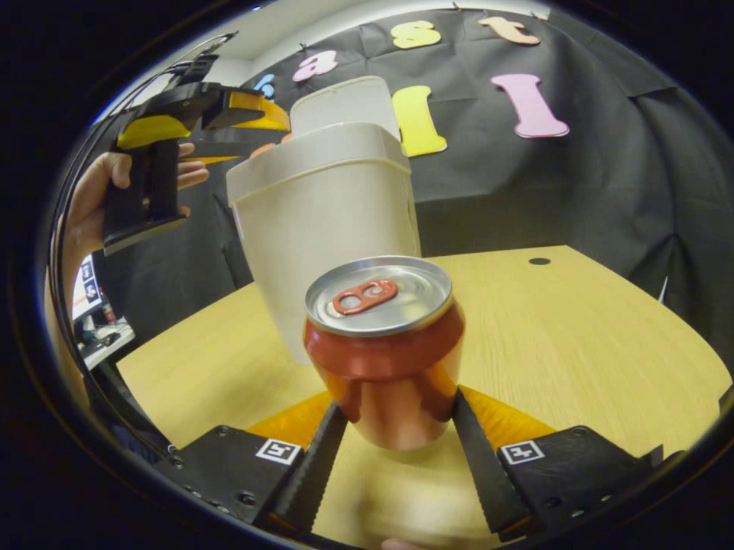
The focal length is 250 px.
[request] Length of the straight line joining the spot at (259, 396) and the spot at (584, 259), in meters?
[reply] about 0.717 m
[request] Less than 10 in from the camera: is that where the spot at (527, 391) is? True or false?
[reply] true
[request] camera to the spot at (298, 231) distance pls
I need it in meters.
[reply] about 0.235 m
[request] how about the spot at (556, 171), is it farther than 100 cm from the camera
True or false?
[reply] false
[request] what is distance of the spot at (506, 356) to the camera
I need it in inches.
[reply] about 8.9 in
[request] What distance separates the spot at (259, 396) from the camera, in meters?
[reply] about 0.253 m
